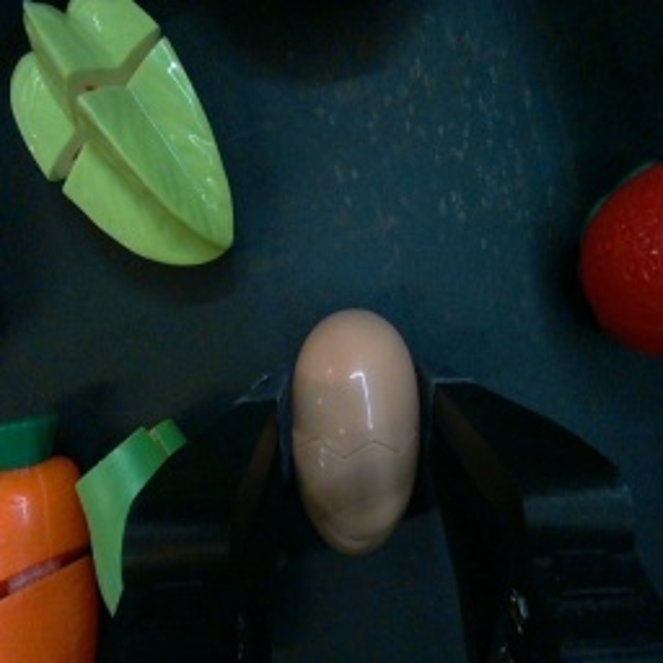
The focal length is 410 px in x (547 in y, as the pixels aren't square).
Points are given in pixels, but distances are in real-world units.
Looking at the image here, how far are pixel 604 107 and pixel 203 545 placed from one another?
181mm

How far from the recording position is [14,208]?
154 millimetres

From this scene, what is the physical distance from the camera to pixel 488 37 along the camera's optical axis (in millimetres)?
159

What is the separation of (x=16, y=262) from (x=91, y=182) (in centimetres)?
6.1

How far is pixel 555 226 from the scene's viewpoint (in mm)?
156

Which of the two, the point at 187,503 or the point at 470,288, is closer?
the point at 187,503

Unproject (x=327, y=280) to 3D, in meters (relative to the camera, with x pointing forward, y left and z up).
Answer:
(0.154, 0.002, 0.014)

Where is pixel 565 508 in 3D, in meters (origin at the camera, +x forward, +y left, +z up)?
(0.071, -0.041, -0.024)

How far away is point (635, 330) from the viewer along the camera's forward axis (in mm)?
124

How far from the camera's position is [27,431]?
0.134m

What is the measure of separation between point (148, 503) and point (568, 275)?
153 millimetres

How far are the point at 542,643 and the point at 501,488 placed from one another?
20 millimetres

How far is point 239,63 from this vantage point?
157 millimetres

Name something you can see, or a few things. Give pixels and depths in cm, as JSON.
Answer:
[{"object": "red fruit", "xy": [630, 247], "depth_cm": 11.9}, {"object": "egg", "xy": [356, 428], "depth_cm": 11.4}, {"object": "carrot", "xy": [40, 558], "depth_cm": 12.4}]

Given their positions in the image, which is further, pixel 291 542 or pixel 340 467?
pixel 291 542

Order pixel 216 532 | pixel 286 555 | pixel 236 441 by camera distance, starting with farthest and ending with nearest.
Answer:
pixel 286 555 → pixel 236 441 → pixel 216 532

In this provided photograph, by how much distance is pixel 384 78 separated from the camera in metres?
0.157

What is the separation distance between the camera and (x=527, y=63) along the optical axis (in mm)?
158
